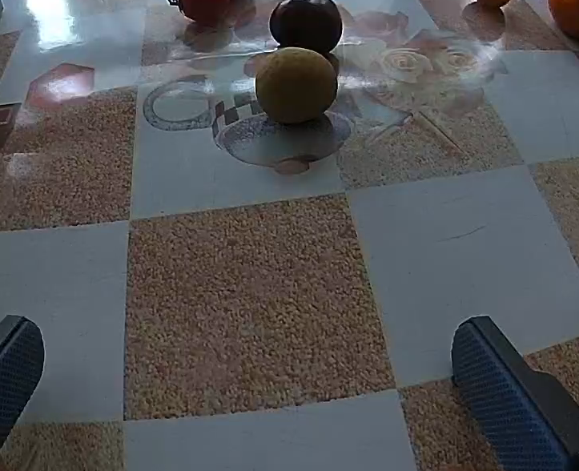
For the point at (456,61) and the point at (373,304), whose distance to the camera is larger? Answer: Probably the point at (456,61).
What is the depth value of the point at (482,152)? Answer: Looks like 158 mm.
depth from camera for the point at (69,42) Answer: 197 mm or so.
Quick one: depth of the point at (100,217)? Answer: That's 142 mm.
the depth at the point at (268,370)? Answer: Its depth is about 117 mm.
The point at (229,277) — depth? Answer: The point at (229,277) sits about 132 mm away.
